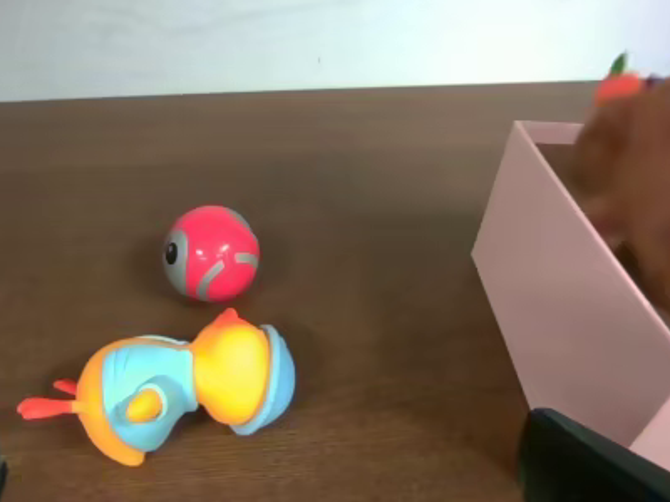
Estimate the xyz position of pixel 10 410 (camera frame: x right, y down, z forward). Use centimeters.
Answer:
(-16.8, 8.3, 26.3)

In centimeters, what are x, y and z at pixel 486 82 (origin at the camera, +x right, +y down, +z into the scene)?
(17.6, -19.9, 66.7)

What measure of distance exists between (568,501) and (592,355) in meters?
0.171

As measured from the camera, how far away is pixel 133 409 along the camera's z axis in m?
0.223

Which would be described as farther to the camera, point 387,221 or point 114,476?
point 387,221

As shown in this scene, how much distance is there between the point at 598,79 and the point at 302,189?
454 mm

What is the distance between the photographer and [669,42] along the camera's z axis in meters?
0.692

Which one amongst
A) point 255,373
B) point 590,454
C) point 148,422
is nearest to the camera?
point 590,454

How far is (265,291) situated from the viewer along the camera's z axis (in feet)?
1.148

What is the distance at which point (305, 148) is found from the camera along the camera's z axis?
1.672 ft

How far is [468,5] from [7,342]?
0.559 metres

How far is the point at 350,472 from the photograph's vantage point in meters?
0.258

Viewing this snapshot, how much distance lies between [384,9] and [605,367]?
18.70 inches

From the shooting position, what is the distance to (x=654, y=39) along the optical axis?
2.246 ft

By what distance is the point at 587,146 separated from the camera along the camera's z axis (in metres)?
0.318

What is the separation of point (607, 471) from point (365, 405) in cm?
21.9

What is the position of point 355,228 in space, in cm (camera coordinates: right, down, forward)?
(1.4, -1.7, 41.3)

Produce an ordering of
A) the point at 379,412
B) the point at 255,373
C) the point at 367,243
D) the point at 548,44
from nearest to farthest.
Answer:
the point at 255,373 → the point at 379,412 → the point at 367,243 → the point at 548,44

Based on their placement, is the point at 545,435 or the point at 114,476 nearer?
the point at 545,435

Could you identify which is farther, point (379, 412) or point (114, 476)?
point (379, 412)

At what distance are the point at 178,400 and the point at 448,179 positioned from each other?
0.321 meters

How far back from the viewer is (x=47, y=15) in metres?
0.516

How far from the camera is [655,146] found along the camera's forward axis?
0.923 ft
